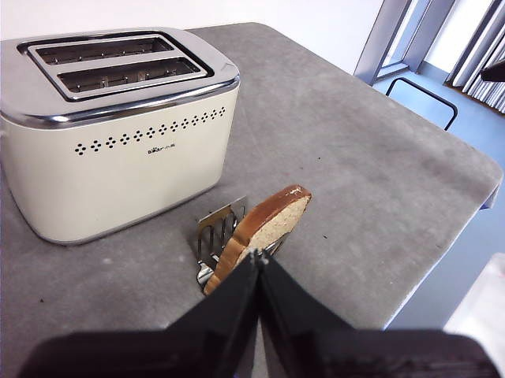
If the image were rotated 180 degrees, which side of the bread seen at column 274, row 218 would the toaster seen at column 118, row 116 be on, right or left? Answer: right
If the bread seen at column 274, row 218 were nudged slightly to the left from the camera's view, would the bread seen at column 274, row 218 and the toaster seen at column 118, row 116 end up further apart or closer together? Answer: closer together
